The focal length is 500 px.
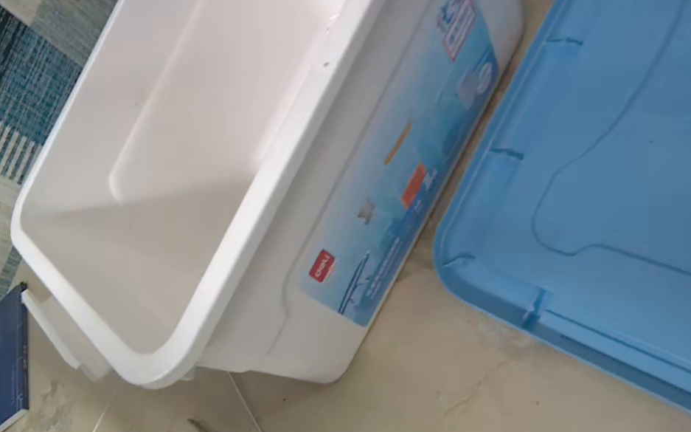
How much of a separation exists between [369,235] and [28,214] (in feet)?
0.796

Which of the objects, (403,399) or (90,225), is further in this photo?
(90,225)

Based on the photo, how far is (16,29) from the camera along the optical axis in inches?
27.06

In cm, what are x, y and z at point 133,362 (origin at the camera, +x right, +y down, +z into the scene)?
(-9.6, 6.2, 20.7)

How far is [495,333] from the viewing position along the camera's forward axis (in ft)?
1.039

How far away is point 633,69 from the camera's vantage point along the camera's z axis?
1.104 feet

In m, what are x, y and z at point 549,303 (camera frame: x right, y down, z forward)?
(0.109, 0.048, 0.305)

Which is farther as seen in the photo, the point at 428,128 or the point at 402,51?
the point at 428,128

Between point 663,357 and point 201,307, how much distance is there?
0.731ft

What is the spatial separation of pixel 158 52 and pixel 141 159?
0.078m

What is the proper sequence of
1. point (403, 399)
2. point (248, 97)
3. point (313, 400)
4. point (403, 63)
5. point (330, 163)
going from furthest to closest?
1. point (248, 97)
2. point (313, 400)
3. point (403, 399)
4. point (403, 63)
5. point (330, 163)

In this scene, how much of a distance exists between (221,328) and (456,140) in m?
0.202

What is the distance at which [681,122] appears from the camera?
31.3cm

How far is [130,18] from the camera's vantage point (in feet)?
1.175

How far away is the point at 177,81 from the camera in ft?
1.283

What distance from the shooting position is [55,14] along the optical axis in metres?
0.732

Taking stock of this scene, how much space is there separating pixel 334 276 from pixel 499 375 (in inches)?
4.33

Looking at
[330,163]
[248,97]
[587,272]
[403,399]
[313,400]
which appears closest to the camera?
[330,163]

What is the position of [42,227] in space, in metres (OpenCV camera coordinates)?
(-0.220, 0.007, 0.327)

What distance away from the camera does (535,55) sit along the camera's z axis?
0.365 m

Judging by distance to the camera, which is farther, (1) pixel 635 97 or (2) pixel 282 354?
(1) pixel 635 97

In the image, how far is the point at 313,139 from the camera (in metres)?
0.216

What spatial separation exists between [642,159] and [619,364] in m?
0.106
